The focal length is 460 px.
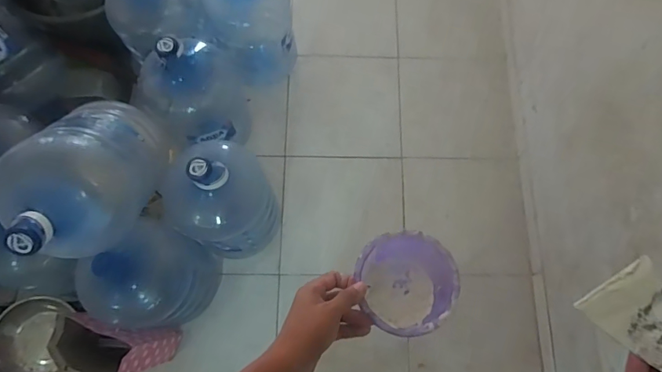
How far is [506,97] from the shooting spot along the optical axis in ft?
5.39

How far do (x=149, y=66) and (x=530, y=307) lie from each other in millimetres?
1314

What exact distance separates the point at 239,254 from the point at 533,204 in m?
0.94

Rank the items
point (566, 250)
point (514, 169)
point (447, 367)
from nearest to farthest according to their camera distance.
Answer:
point (566, 250) → point (447, 367) → point (514, 169)

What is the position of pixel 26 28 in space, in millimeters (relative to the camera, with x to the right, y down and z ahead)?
(-893, -465, 1388)

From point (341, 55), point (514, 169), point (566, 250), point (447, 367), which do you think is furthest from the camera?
point (341, 55)

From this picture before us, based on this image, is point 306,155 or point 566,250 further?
point 306,155

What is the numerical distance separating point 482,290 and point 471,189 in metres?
0.33

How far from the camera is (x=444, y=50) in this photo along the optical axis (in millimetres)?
1736

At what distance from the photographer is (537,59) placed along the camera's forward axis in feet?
4.58

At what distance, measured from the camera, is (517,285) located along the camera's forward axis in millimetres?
1415

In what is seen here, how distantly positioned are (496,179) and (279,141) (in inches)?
29.46

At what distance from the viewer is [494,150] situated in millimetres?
1569

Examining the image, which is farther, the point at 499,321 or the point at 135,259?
the point at 499,321

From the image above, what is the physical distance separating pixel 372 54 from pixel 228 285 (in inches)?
37.96

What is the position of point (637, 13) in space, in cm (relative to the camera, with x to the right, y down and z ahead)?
(64.4, -36.3, 93.3)

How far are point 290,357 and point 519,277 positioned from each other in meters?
1.14

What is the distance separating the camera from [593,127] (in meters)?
1.10

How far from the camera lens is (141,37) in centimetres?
137.9

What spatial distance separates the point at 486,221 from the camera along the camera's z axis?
58.29 inches

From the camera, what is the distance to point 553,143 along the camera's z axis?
130.0 centimetres

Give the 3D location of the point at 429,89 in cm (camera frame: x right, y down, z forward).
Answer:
(36.5, -35.7, 167.9)

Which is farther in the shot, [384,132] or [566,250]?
[384,132]
